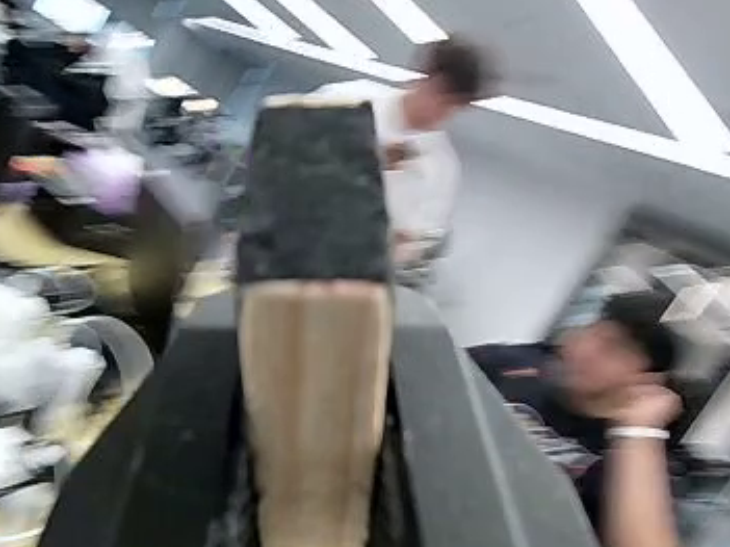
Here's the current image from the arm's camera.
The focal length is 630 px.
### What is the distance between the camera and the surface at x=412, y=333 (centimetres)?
7.6

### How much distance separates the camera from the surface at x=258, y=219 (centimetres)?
6.0

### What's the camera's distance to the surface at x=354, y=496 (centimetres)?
6.8

